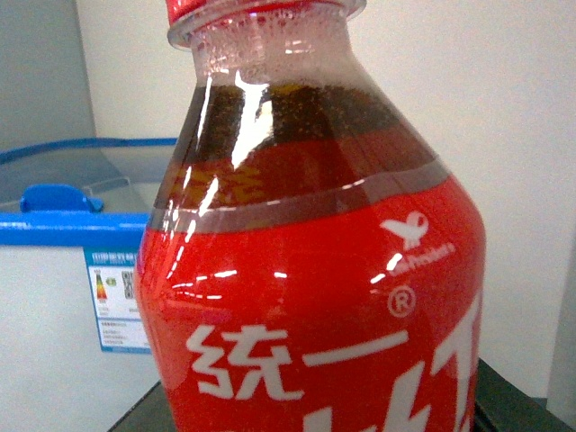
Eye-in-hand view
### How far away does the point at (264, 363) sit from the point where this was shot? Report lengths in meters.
0.064 meters

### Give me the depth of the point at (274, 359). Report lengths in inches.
2.5 inches

